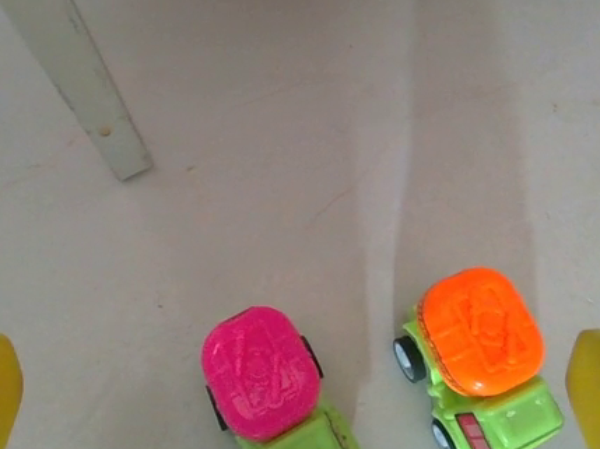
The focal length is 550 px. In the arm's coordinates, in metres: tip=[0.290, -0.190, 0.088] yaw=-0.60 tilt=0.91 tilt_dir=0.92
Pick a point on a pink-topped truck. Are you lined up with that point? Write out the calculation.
Pink-topped truck: at (263, 374)
Where the gripper would land if it went straight down: (283, 379)
Error right in the image ≈ -0.005 m
Error up in the image ≈ 0.002 m
Image right, in the arm's axes = (cos(yaw), sin(yaw)) = (cos(-0.60), sin(-0.60)) = (0.825, -0.565)
Image up, in the arm's axes = (-sin(yaw), cos(yaw)) = (0.565, 0.825)
Move = error right × image right + error up × image up = -0.005 × (0.825, -0.565) + 0.002 × (0.565, 0.825) = (-0.003, 0.004) m
Goal = tip + move = (0.290, -0.190) + (-0.003, 0.004) = (0.287, -0.186) m
Distance to move = √((-0.003)² + 0.004²) = 0.005 m
Lined up (within 0.02 m)? 0.005 < 0.02, so yes
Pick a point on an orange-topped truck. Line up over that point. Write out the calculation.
Orange-topped truck: at (481, 337)
Where the gripper would land if it went straight down: (283, 379)
Error right in the image ≈ 0.048 m
Error up in the image ≈ 0.009 m
Image right, in the arm's axes = (cos(yaw), sin(yaw)) = (cos(-0.60), sin(-0.60)) = (0.825, -0.565)
Image up, in the arm's axes = (-sin(yaw), cos(yaw)) = (0.565, 0.825)
Move = error right × image right + error up × image up = 0.048 × (0.825, -0.565) + 0.009 × (0.565, 0.825) = (0.045, -0.020) m
Goal = tip + move = (0.290, -0.190) + (0.045, -0.020) = (0.335, -0.210) m
Distance to move = √(0.045² + (-0.020)²) = 0.049 m
Already lined up (within 0.02 m)? 0.049 ≥ 0.02, so no
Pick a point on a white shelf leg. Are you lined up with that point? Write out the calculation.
White shelf leg: at (44, 3)
Where the gripper would land if it went straight down: (283, 379)
Error right in the image ≈ -0.048 m
Error up in the image ≈ 0.065 m
Image right, in the arm's axes = (cos(yaw), sin(yaw)) = (cos(-0.60), sin(-0.60)) = (0.825, -0.565)
Image up, in the arm's axes = (-sin(yaw), cos(yaw)) = (0.565, 0.825)
Move = error right × image right + error up × image up = -0.048 × (0.825, -0.565) + 0.065 × (0.565, 0.825) = (-0.003, 0.081) m
Goal = tip + move = (0.290, -0.190) + (-0.003, 0.081) = (0.287, -0.109) m
Distance to move = √((-0.003)² + 0.081²) = 0.081 m
Lined up (within 0.02 m)? 0.081 ≥ 0.02, so no
